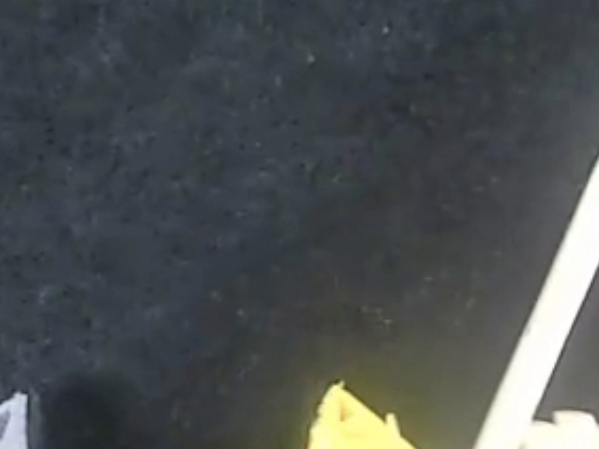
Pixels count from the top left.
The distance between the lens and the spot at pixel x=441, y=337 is 141 mm.
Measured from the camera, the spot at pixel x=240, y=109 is 133 mm away.
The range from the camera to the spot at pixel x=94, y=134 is 127 mm.
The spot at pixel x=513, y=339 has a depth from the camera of 144 mm.
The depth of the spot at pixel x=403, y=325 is 139 mm.
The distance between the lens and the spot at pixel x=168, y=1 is 130 mm.
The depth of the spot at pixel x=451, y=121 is 141 mm.
